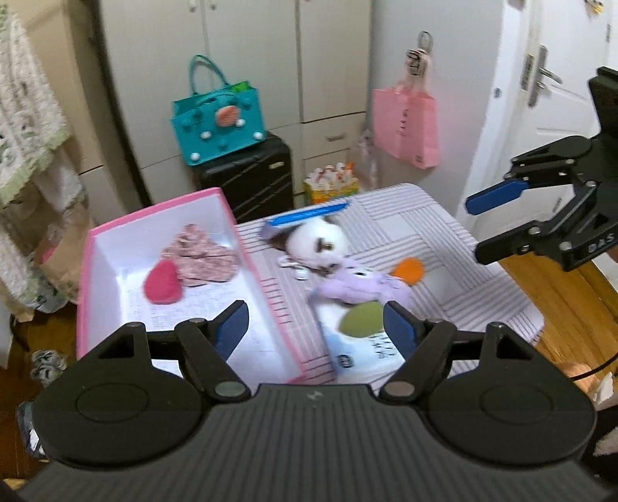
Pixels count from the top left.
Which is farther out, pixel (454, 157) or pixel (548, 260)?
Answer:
Pixel (548, 260) is farther.
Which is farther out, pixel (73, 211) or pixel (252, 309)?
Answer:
Pixel (73, 211) is farther.
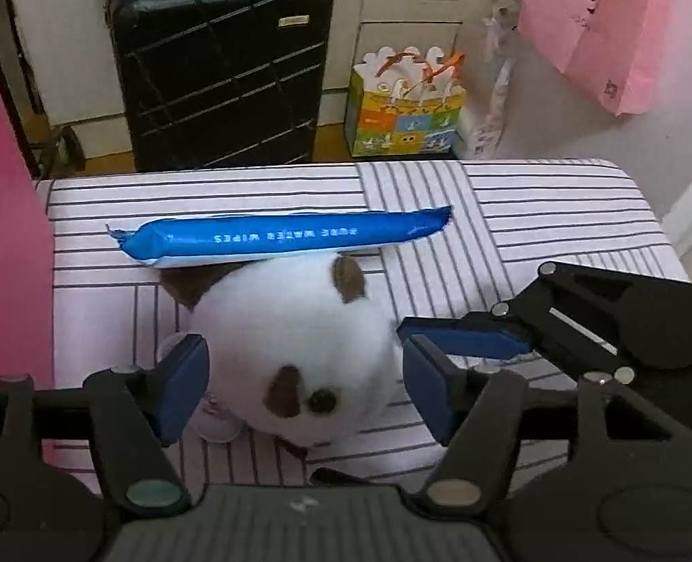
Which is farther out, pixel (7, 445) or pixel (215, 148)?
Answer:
Pixel (215, 148) is farther.
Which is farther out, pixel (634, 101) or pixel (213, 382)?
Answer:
Pixel (634, 101) is farther.
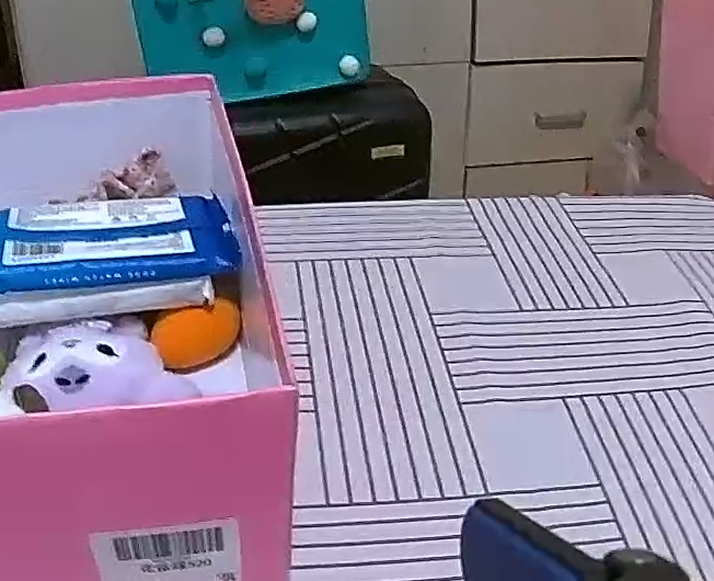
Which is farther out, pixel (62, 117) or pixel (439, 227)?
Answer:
Pixel (439, 227) is farther.
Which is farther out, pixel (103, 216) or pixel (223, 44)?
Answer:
Pixel (223, 44) is farther.
